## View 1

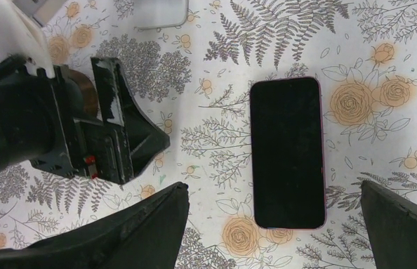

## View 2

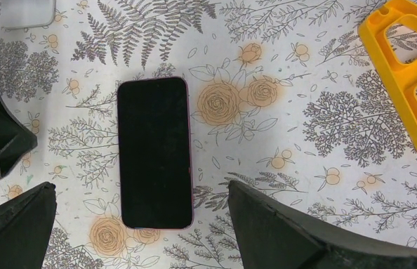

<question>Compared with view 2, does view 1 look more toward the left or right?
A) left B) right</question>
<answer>A</answer>
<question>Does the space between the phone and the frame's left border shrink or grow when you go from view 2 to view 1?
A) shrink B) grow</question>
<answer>B</answer>
